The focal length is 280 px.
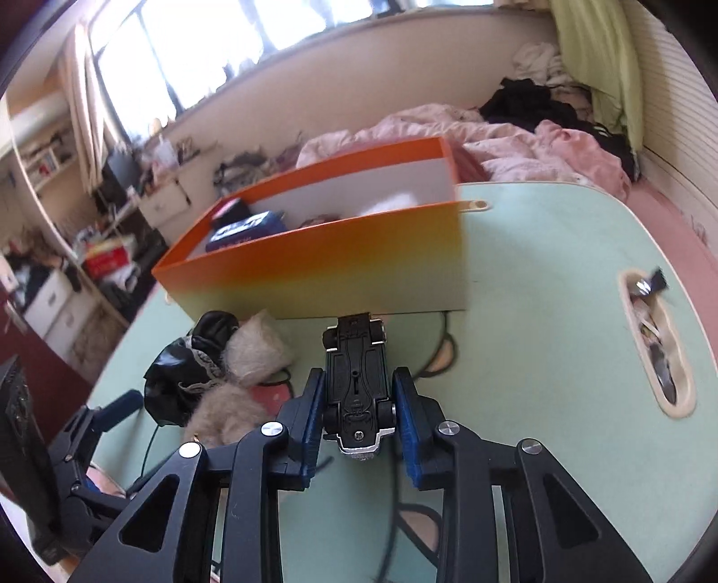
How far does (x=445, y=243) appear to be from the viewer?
125mm

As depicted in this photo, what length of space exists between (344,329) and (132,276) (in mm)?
1648

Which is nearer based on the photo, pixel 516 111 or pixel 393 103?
pixel 516 111

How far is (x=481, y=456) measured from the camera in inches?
2.43

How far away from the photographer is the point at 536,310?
5.37 inches

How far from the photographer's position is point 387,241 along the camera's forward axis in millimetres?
129

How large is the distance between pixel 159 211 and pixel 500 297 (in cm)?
155.8

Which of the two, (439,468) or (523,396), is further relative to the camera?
(523,396)

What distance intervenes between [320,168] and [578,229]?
232 millimetres

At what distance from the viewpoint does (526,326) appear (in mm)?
133

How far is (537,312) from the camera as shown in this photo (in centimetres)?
13.5

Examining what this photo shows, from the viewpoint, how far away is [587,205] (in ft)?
0.589

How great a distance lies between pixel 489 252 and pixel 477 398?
109 mm

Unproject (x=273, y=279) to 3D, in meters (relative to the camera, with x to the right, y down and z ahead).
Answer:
(-0.053, -0.016, 0.164)

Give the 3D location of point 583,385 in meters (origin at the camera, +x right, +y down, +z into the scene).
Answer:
(0.109, 0.039, 0.099)

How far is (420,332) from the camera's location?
0.154 metres

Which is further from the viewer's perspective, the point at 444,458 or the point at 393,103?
the point at 393,103

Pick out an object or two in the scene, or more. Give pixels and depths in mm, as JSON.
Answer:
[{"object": "table", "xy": [538, 314], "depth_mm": 135}, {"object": "toy car", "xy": [357, 385], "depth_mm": 110}, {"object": "orange box", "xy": [340, 264], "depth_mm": 146}]
